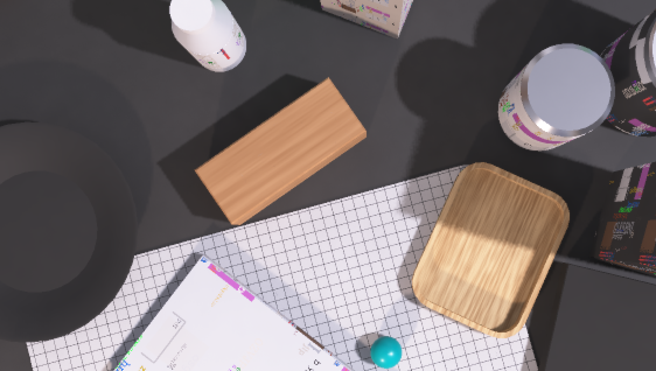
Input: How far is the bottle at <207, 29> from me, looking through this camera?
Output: around 65.9 cm
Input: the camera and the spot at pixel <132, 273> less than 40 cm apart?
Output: no
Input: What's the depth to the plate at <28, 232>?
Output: around 76.9 cm
